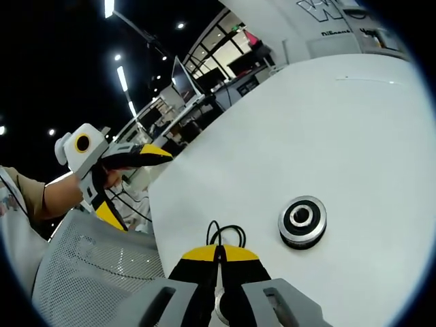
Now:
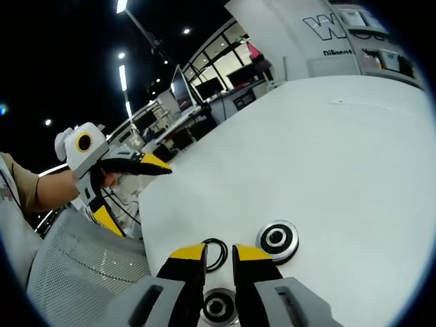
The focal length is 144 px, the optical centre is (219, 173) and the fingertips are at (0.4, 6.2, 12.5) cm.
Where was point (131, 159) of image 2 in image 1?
[130, 152]
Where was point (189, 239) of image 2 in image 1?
[203, 228]
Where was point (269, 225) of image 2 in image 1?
[291, 202]
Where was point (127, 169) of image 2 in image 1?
[128, 163]
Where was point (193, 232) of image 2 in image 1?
[207, 221]
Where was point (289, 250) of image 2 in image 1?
[318, 229]
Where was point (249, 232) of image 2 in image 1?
[268, 216]
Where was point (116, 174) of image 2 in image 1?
[118, 171]
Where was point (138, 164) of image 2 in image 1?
[138, 156]
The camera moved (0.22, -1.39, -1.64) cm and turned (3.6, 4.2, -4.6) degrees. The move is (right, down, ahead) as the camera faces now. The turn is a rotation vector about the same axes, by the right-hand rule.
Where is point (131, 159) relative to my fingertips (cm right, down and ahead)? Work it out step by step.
In image 1: (130, 152)
Lens distortion: too large to triangulate
Depth ≈ 17.8 cm
Right of the camera ≈ -12.6 cm
Down from the camera ≈ -2.0 cm
Offset = (right, down, depth) − fingertips = (-12.6, -2.0, 17.8) − (0.4, 6.2, 12.5) = (-13.0, -8.2, 5.3) cm
Between the fingers? no
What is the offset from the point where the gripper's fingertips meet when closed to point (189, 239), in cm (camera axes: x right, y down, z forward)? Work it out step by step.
In image 1: (203, 228)
Lens distortion: small
Without the rotation = (203, 228) rotated by (-3.6, -4.2, 4.6) degrees = (187, 237)
Parallax in x = 187 − 189 = -2 px, too small to triangulate
Depth ≈ 19.5 cm
Right of the camera ≈ -4.4 cm
Down from the camera ≈ 9.8 cm
Offset = (right, down, depth) − fingertips = (-4.4, 9.8, 19.5) − (0.4, 6.2, 12.5) = (-4.8, 3.6, 7.0) cm
Between the fingers? no
